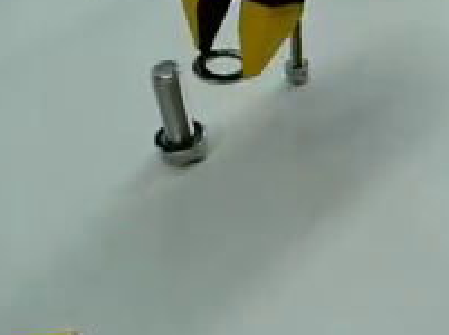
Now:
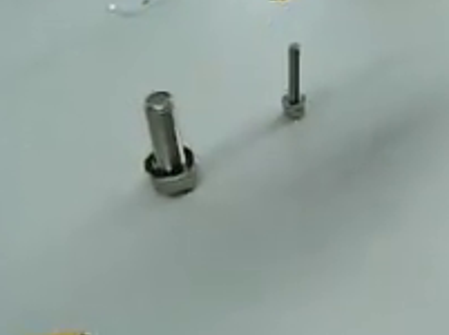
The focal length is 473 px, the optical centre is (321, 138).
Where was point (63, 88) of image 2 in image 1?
[60, 76]
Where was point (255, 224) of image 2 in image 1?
[267, 195]
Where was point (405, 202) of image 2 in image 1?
[413, 164]
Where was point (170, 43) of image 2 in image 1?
[164, 24]
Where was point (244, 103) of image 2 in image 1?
hidden
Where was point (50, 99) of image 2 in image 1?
[47, 88]
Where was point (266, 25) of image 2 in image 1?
out of view
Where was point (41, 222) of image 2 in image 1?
[50, 210]
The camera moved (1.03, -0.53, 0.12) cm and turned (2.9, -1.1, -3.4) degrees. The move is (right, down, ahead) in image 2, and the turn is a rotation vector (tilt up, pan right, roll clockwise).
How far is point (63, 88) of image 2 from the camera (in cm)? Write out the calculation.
In image 1: (60, 76)
Lens distortion: too large to triangulate
Depth: about 40.0 cm
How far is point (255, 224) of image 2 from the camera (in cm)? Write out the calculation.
In image 1: (267, 195)
Lens distortion: small
With the camera's turn undone = (267, 195) rotated by (-2.9, 1.1, 3.4) degrees = (272, 216)
Disparity in x = 272 - 255 = 17 px
Pixels from centre = 272 - 321 = -49 px
Depth = (focal length * move right - pixels from centre * move ahead) / disparity = (473 * 1.03 - (-49) * 0.12) / 17 = (487.19 - (-5.88)) / 17 = 493.07 / 17 = 29.0 cm
